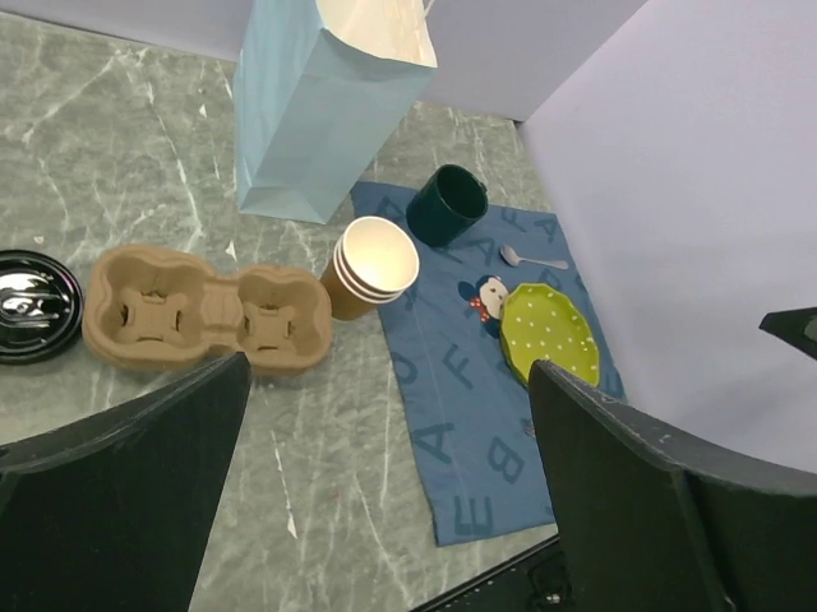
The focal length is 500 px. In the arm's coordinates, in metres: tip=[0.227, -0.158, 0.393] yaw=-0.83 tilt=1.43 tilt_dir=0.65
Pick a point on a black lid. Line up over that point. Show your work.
Black lid: at (41, 293)
Going straight down, the gripper lands at: (171, 511)
Offset right in the picture ≈ -0.146 m
Offset up in the picture ≈ 0.156 m
Picture right, in the arm's axes = (cos(yaw), sin(yaw)) = (cos(-0.83), sin(-0.83)) = (0.675, -0.738)
Picture up, in the arm's axes = (-sin(yaw), cos(yaw)) = (0.738, 0.675)
Move = offset right × picture right + offset up × picture up = -0.146 × (0.675, -0.738) + 0.156 × (0.738, 0.675) = (0.017, 0.213) m
New position = tip + move = (0.227, -0.158) + (0.017, 0.213) = (0.244, 0.055) m
Length of the move = √(0.017² + 0.213²) = 0.214 m
Lined up already (within 0.02 m)? 0.214 ≥ 0.02, so no
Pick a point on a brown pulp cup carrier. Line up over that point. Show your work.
Brown pulp cup carrier: at (160, 309)
Going straight down, the gripper lands at: (171, 511)
Offset right in the picture ≈ -0.054 m
Offset up in the picture ≈ 0.172 m
Picture right, in the arm's axes = (cos(yaw), sin(yaw)) = (cos(-0.83), sin(-0.83)) = (0.675, -0.738)
Picture up, in the arm's axes = (-sin(yaw), cos(yaw)) = (0.738, 0.675)
Move = offset right × picture right + offset up × picture up = -0.054 × (0.675, -0.738) + 0.172 × (0.738, 0.675) = (0.090, 0.156) m
New position = tip + move = (0.227, -0.158) + (0.090, 0.156) = (0.317, -0.002) m
Length of the move = √(0.090² + 0.156²) = 0.180 m
Lined up already (within 0.02 m)? 0.180 ≥ 0.02, so no
